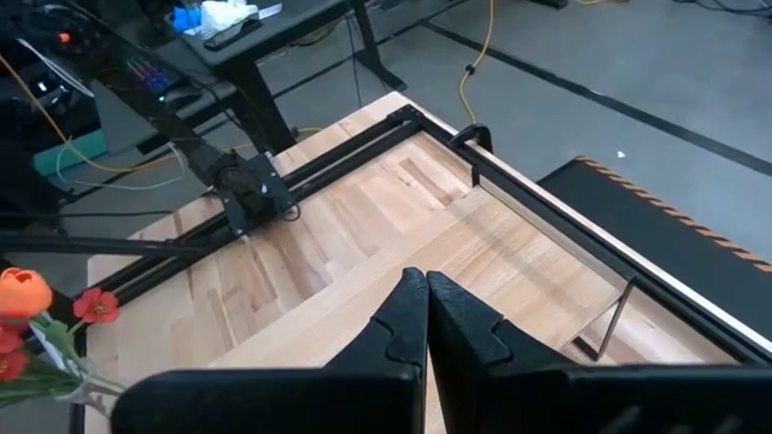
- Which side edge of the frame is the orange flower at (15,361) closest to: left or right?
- left
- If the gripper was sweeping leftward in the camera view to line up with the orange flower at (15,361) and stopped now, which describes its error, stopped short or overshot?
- stopped short
